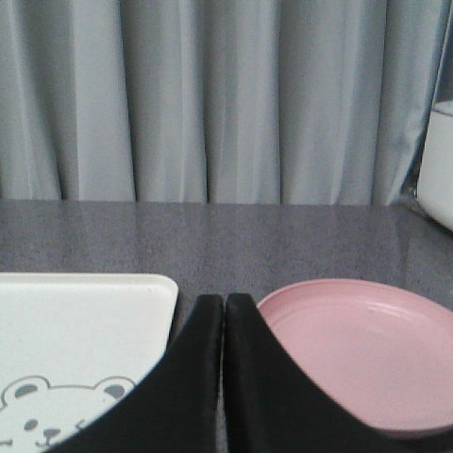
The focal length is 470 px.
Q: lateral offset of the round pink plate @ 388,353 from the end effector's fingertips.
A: Roughly 14.3 centimeters right for the round pink plate @ 388,353.
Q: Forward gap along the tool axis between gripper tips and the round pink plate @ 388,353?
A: I'd say 23.4 centimeters.
